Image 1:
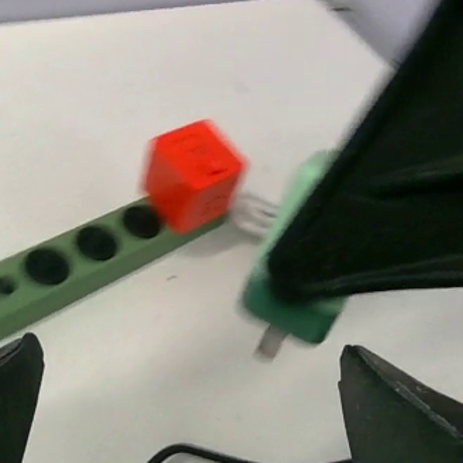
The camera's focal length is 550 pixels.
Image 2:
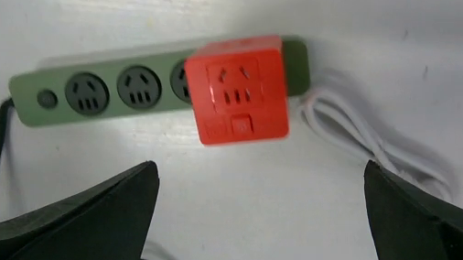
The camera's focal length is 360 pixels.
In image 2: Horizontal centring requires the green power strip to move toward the right.
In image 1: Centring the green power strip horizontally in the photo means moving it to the right.
